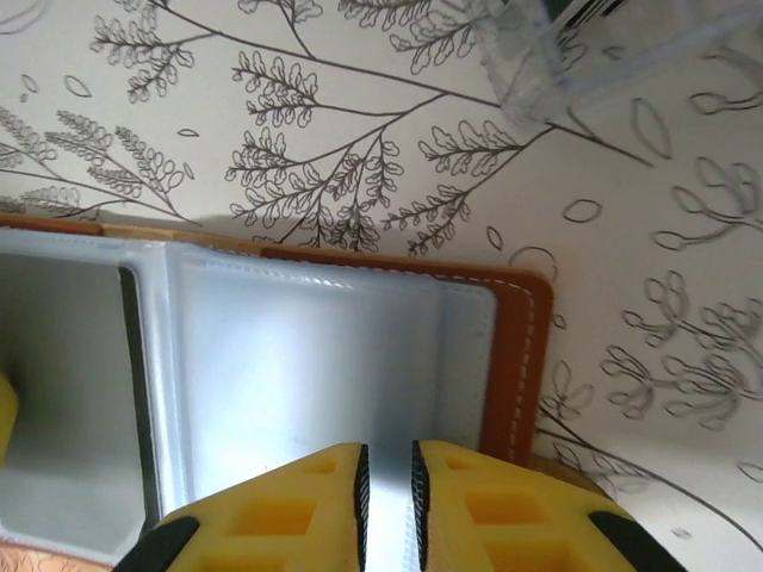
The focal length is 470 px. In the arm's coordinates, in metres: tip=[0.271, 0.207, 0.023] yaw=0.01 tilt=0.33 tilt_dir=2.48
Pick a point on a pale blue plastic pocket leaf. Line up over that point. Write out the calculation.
Pale blue plastic pocket leaf: pixel (322, 358)
Going straight down, the gripper lands at: (398, 445)
Error right in the picture ≈ -0.015 m
Error up in the picture ≈ 0.020 m
Picture right, in the arm's axes = (cos(yaw), sin(yaw)) = (cos(0.01), sin(0.01)) = (1.000, 0.010)
Picture up, in the arm's axes = (-sin(yaw), cos(yaw)) = (-0.010, 1.000)
Move = error right * picture right + error up * picture up = -0.015 * (1.000, 0.010) + 0.020 * (-0.010, 1.000) = (-0.015, 0.020) m
New position = tip + move = (0.271, 0.207) + (-0.015, 0.020) = (0.256, 0.227) m
Length of the move = sqrt((-0.015)^2 + 0.020^2) = 0.025 m
Lined up already (within 0.02 m)? 0.025 >= 0.02, so no
